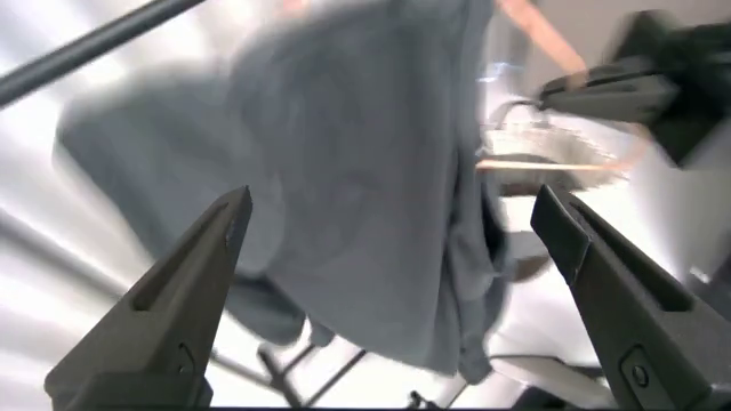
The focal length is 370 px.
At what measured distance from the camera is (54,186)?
0.970 m

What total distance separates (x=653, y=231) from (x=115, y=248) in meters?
1.800

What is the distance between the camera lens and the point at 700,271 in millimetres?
1145

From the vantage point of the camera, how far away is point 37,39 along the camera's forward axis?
0.790 m

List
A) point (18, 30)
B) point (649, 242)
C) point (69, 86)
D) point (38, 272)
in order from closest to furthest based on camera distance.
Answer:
point (18, 30), point (69, 86), point (38, 272), point (649, 242)

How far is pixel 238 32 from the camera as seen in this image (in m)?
1.042

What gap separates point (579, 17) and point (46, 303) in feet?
6.935

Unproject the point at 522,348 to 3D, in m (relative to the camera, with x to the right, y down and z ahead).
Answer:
(0.492, 0.429, 1.130)

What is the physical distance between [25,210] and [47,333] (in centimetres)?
48.1

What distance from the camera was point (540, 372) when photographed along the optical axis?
869 millimetres

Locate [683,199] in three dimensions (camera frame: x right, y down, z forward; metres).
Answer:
(1.156, -0.036, 1.316)

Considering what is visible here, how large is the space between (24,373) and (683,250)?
7.105 feet

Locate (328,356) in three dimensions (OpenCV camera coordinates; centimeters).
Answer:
(-11.4, 49.8, 124.5)

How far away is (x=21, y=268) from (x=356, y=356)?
1008 millimetres

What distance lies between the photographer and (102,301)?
1.239 metres

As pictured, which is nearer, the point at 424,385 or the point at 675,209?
the point at 424,385

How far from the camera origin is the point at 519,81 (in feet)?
5.834

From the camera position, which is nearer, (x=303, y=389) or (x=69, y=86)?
(x=69, y=86)

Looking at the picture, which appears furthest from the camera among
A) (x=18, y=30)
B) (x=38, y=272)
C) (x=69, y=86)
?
(x=38, y=272)

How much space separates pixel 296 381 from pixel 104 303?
70.2 centimetres

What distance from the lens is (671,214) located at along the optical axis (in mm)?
1291

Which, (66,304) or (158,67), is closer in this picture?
(158,67)

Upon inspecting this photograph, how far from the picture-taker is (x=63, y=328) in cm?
120.9
